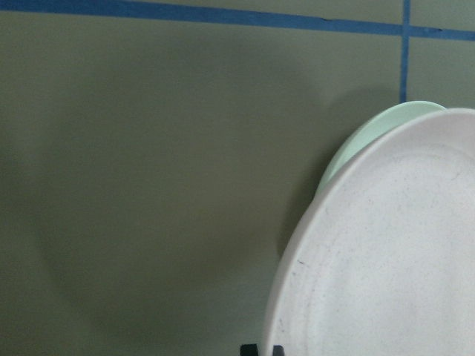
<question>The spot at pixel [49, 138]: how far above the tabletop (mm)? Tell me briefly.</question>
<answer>It's 0 mm up.</answer>
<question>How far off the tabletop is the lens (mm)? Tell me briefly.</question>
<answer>It's 232 mm up.</answer>
